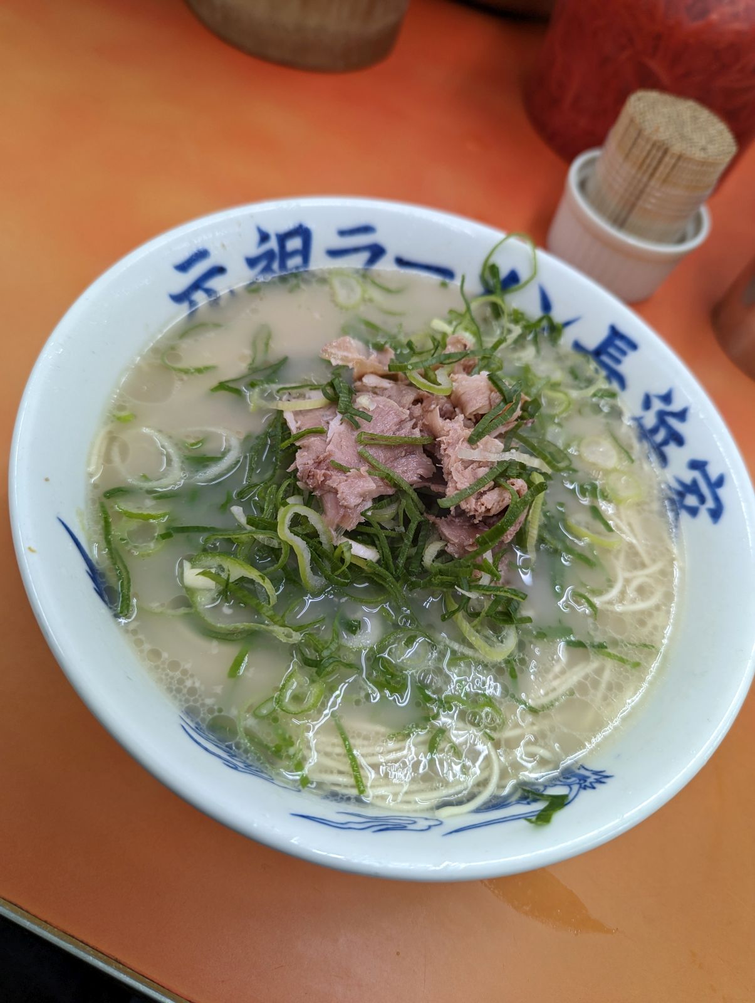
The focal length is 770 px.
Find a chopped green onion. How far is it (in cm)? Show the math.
Position in the image: (116, 565)
Endpoints: (101, 501), (128, 615)
Size in the image = √((128 − 101)² + (615 − 501)²) = 117 px
True size ≈ 3.0 cm
Depth = focal length × true size ÷ size in the image = 770 × 3.0 ÷ 117 = 19.7 cm
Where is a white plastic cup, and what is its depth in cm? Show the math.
Position in the image: (611, 244)
Endpoints: (556, 212), (671, 270)
Size in the image = √((671 − 556)² + (270 − 212)²) = 129 px
True size ≈ 5.3 cm
Depth = focal length × true size ÷ size in the image = 770 × 5.3 ÷ 129 = 31.6 cm
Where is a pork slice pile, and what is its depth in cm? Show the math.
Position in the image: (405, 459)
Endpoints: (287, 411), (525, 489)
Size in the image = √((525 − 287)² + (489 − 411)²) = 250 px
True size ≈ 7.0 cm
Depth = focal length × true size ÷ size in the image = 770 × 7.0 ÷ 250 = 21.6 cm
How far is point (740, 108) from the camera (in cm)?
32.5
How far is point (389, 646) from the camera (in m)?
0.212
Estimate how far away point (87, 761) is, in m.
0.201
